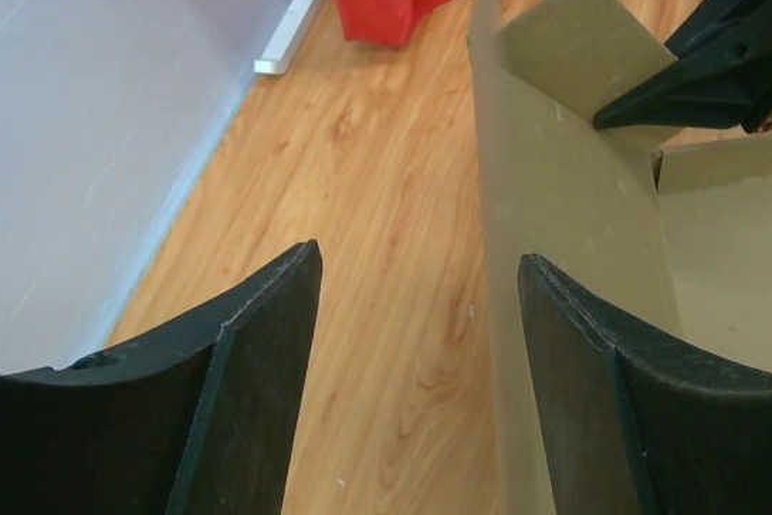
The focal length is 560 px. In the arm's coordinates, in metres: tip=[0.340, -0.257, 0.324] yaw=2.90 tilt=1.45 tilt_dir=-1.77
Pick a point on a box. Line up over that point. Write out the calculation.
Box: pixel (727, 241)
Going straight down, the gripper lands at: (554, 437)
Offset right in the picture: about 0.140 m
Offset up in the picture: about 0.122 m
Picture right, in the arm's axes = (cos(yaw), sin(yaw)) = (cos(2.90), sin(2.90)) = (-0.971, 0.239)
Picture up, in the arm's axes = (-sin(yaw), cos(yaw)) = (-0.239, -0.971)
Move = offset right * picture right + offset up * picture up = 0.140 * (-0.971, 0.239) + 0.122 * (-0.239, -0.971) = (-0.165, -0.085) m
Goal = tip + move = (0.340, -0.257) + (-0.165, -0.085) = (0.175, -0.342) m
Length of the move = sqrt((-0.165)^2 + (-0.085)^2) = 0.186 m
Lined up already (within 0.02 m)? 0.186 >= 0.02, so no
